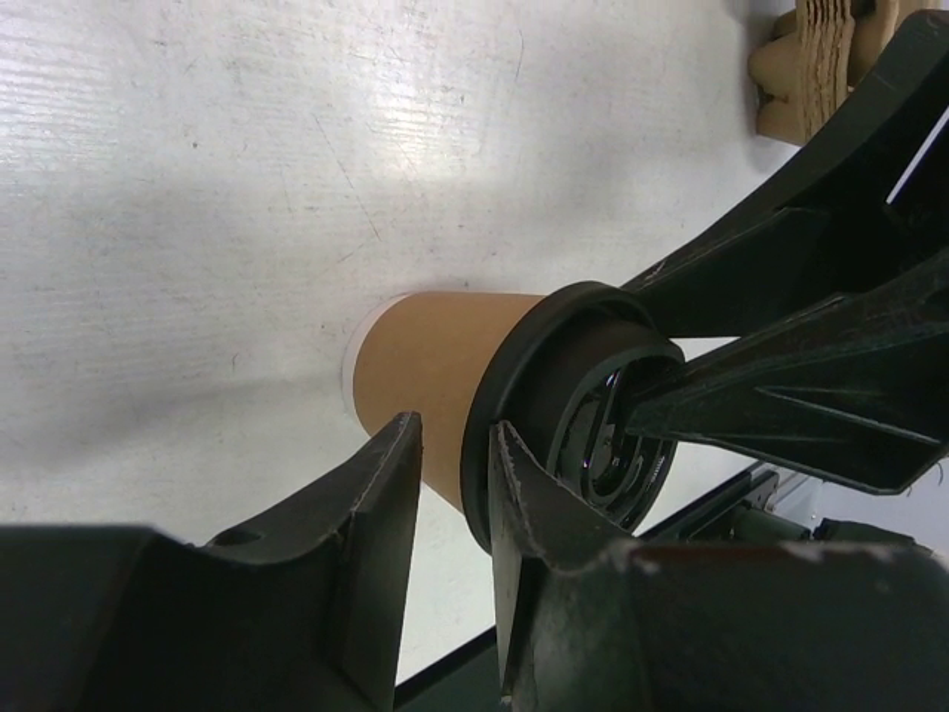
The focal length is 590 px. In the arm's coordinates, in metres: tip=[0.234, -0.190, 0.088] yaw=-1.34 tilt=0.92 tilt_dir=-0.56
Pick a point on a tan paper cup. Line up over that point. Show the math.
Tan paper cup: at (420, 355)
Going straight down, the gripper lands at: (302, 359)
Offset right in the image ≈ 0.017 m
Offset up in the image ≈ 0.009 m
Image right, in the arm's axes = (cos(yaw), sin(yaw)) = (cos(-1.34), sin(-1.34)) = (0.229, -0.973)
Image up, in the arm's axes = (-sin(yaw), cos(yaw)) = (0.973, 0.229)
Move = offset right · image right + offset up · image up = 0.017 · (0.229, -0.973) + 0.009 · (0.973, 0.229) = (0.013, -0.014) m
Goal = tip + move = (0.234, -0.190) + (0.013, -0.014) = (0.247, -0.204) m
Distance to move = √(0.013² + (-0.014)²) = 0.019 m
Already lined up (within 0.02 m)? 0.019 < 0.02, so yes
